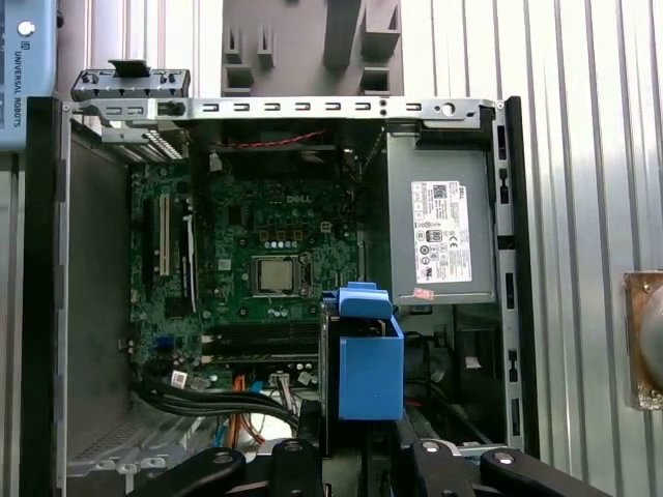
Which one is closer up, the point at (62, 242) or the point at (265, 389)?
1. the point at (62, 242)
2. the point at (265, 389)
1. the point at (62, 242)
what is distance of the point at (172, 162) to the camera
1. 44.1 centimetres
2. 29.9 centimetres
1. 44.1 centimetres
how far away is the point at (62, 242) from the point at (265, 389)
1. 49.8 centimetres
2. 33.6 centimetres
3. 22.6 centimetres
3. 22.6 centimetres
